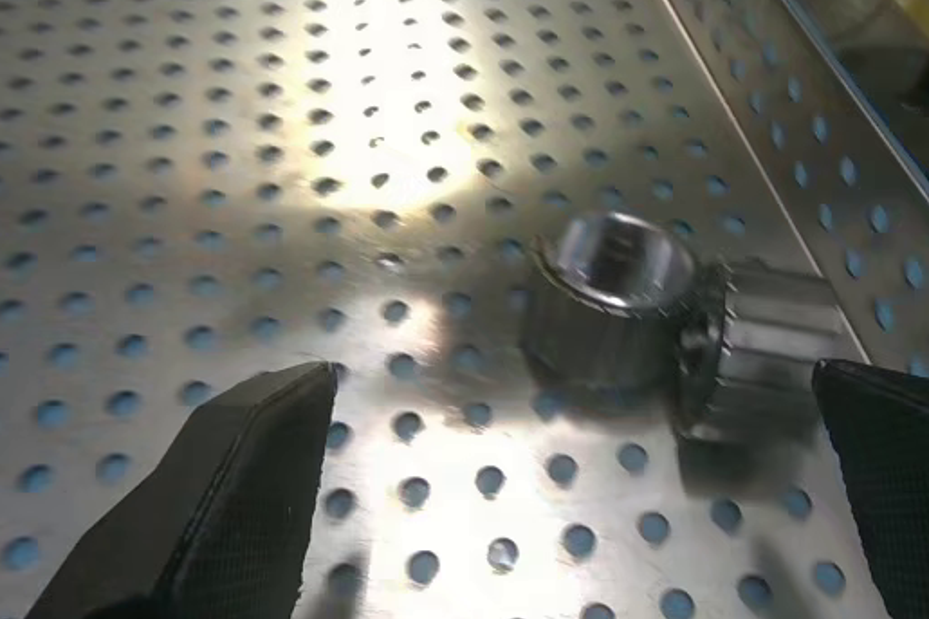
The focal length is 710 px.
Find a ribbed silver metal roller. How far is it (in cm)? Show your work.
Location: (765, 323)
Endpoints: (733, 443), (775, 271)
Apparent size = √((775 − 733)² + (443 − 271)²) = 177 px
Actual size ≈ 3.5 cm
Distance = focal length × actual size ÷ apparent size = 710 × 3.5 ÷ 177 = 14.0 cm
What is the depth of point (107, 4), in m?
0.24
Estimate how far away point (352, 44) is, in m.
0.23
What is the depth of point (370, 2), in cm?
23.9
